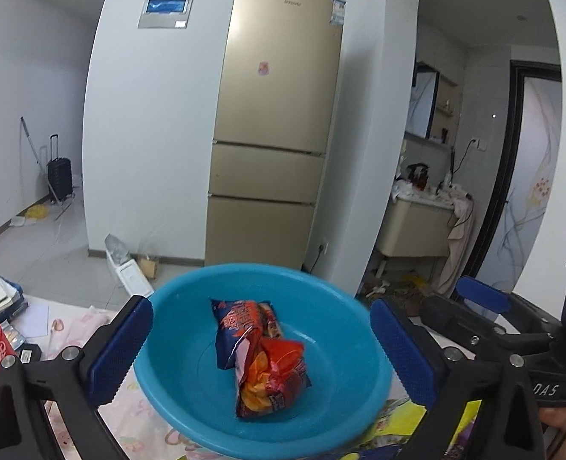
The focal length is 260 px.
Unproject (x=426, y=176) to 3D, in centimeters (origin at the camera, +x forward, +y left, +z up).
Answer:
(188.5, -118.2, 42.2)

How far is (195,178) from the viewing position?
1.634 meters

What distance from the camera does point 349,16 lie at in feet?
4.435

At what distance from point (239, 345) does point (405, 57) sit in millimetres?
1591

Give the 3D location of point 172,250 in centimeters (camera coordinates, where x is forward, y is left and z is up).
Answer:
(180.0, 80.8, -15.8)

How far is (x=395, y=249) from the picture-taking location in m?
1.669

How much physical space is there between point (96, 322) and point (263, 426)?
1.030 feet

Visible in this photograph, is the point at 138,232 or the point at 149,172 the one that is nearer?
the point at 149,172

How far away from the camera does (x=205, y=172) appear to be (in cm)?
163.5

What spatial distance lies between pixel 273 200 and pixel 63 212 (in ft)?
8.222

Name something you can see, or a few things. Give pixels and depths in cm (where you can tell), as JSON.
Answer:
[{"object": "red pack", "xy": [272, 381], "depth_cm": 26.4}, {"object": "blue basin", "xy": [186, 360], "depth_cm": 34.3}, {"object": "blue-and-orange snack pack", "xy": [246, 326]}]

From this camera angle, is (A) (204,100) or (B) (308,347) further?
(A) (204,100)

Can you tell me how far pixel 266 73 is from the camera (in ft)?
3.264

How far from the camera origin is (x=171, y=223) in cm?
171.8

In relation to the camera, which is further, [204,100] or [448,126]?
[448,126]

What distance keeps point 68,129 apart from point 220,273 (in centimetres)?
347.3

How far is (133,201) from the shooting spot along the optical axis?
1585 millimetres

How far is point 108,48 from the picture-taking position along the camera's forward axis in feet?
3.596
